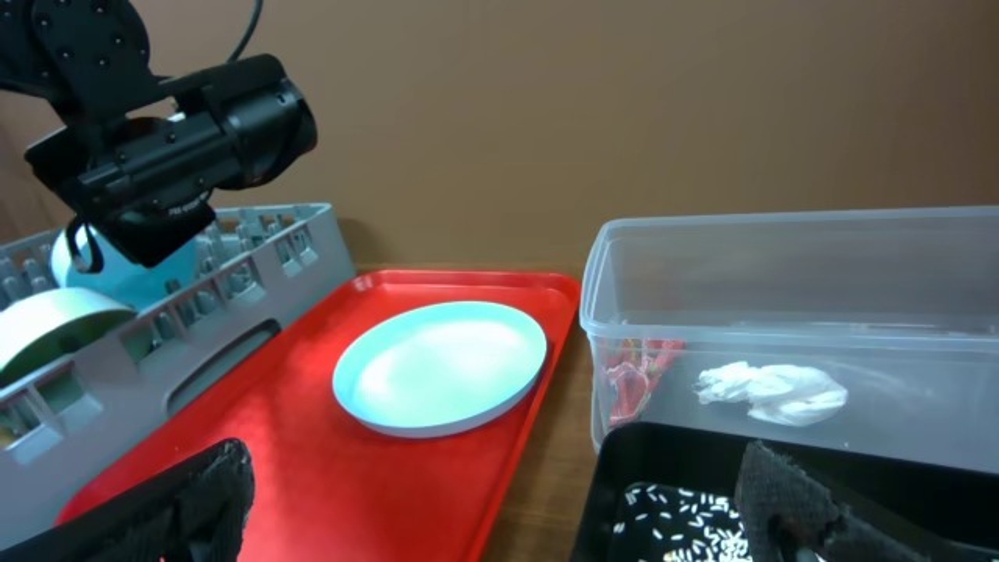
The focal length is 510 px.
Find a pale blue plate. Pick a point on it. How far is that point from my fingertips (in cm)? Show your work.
Where the fingertips would meet: pixel (493, 465), depth ≈ 9.5 cm
Pale blue plate: pixel (440, 367), depth ≈ 45.5 cm
Forward = object depth − fingertip depth = 45.5 − 9.5 = 36.0 cm
Right of the fingertips ≈ -4.8 cm
Down from the fingertips ≈ 4.4 cm
Distance = √(forward² + right² + down²) = √(36.0² + (-4.8)² + 4.4²) = 36.6 cm
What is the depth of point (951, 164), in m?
0.465
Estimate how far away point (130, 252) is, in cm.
34.1
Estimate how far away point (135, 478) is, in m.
0.371
